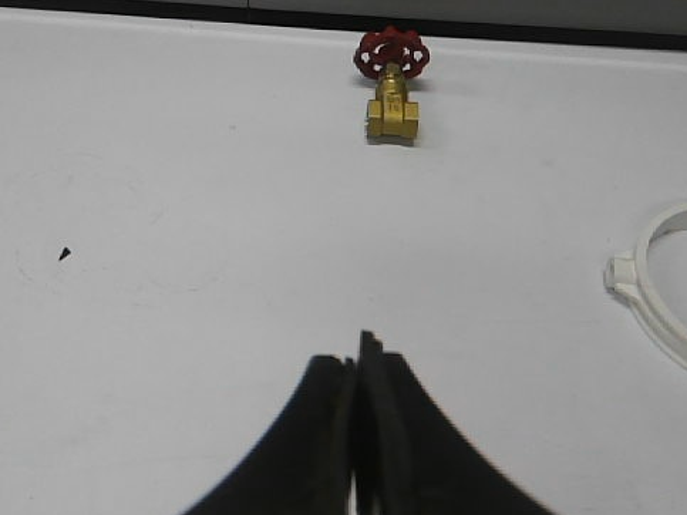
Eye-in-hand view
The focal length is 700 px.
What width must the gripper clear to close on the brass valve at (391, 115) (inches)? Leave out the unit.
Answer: 1.1
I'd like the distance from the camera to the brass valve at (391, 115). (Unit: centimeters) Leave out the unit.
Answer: 45.8
